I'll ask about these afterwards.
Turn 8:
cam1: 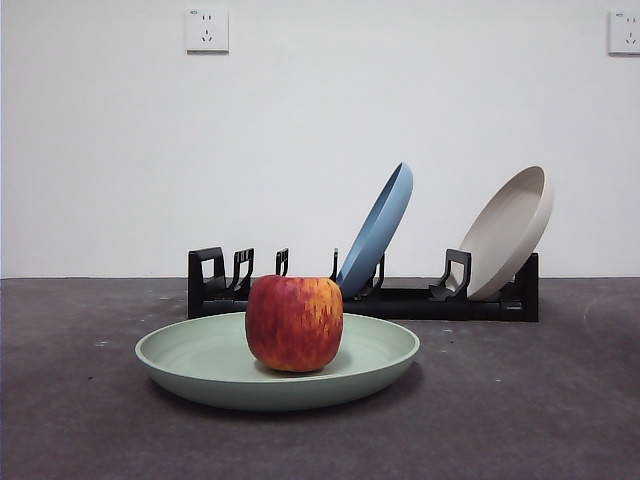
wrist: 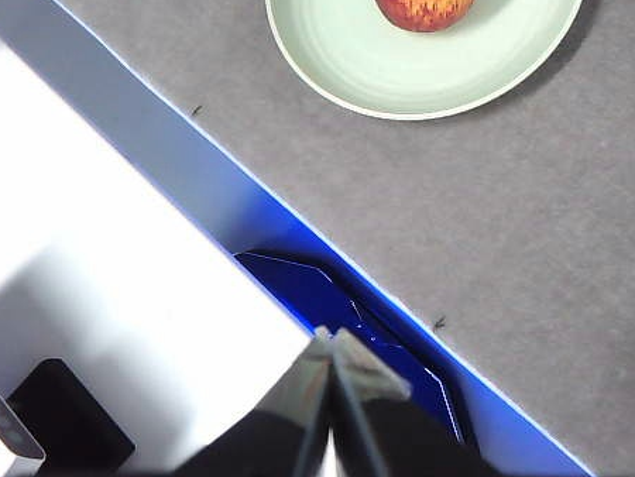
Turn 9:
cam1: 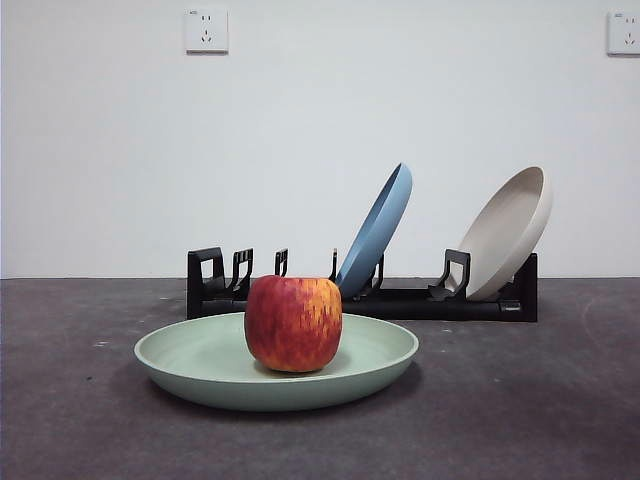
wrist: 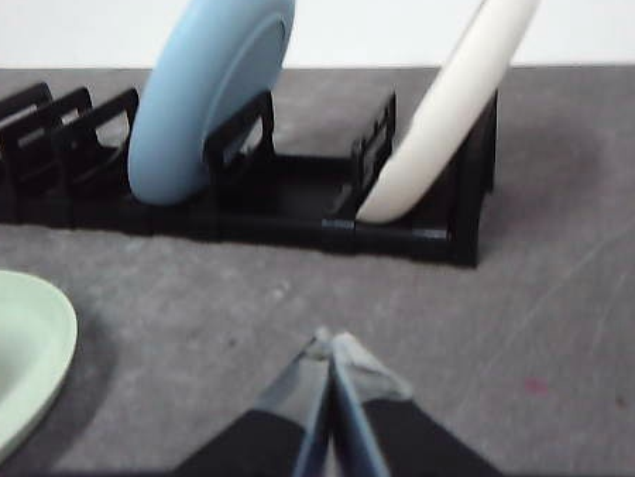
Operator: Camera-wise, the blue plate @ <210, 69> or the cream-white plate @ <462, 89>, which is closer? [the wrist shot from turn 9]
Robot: The cream-white plate
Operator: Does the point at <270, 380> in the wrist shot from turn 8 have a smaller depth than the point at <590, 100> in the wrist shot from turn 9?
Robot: Yes
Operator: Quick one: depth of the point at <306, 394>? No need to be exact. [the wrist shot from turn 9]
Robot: 102 mm
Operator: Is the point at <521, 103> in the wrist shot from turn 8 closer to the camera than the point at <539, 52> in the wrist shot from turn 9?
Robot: Yes
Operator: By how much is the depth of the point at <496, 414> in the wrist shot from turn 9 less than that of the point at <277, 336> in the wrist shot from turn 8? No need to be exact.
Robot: 106 mm
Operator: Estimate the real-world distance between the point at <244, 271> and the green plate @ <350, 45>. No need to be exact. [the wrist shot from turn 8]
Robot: 167 mm
